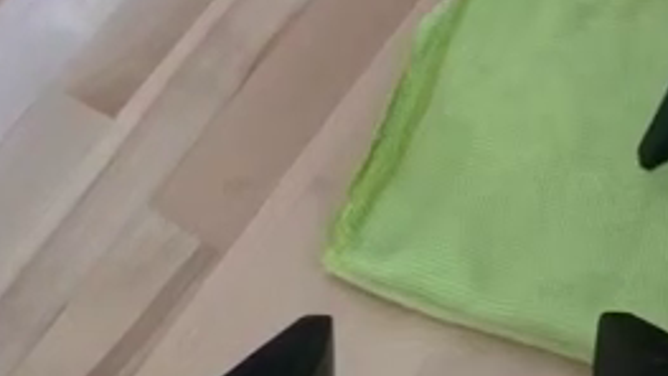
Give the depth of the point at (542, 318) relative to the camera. 28.4 cm
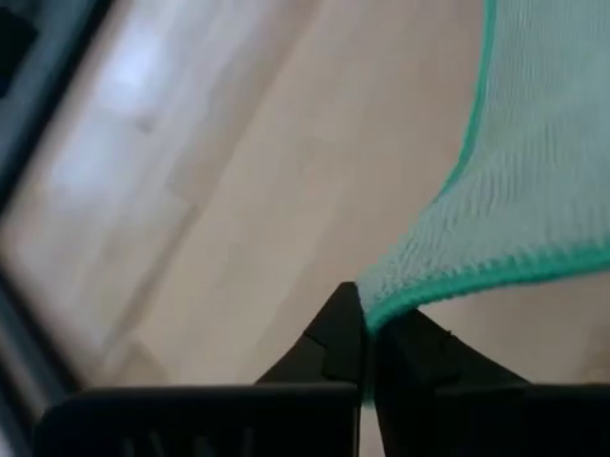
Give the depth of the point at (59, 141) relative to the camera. 41.2 cm
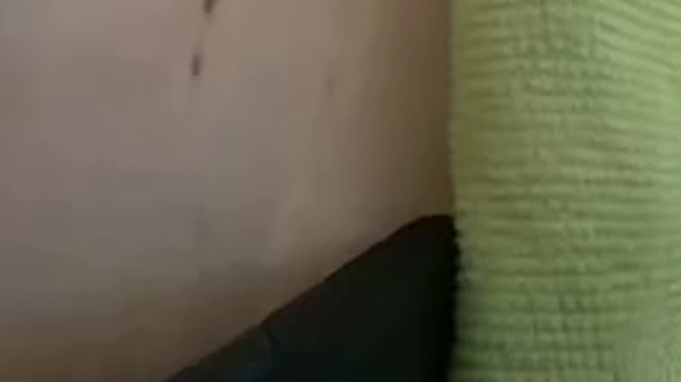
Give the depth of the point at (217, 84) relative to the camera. 8.0 cm
